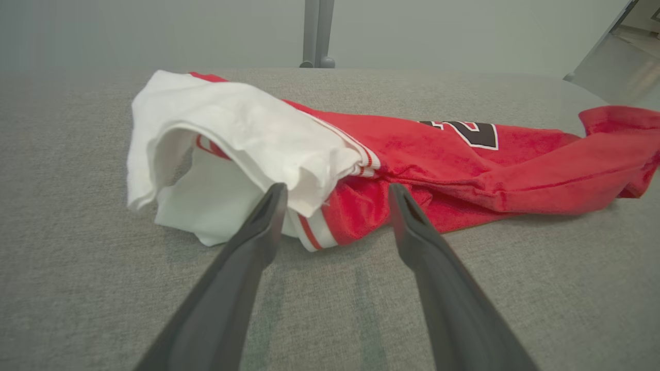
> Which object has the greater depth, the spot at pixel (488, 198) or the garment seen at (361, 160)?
The spot at pixel (488, 198)
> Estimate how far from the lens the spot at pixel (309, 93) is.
28.6 cm
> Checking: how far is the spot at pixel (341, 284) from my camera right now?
14.7 cm
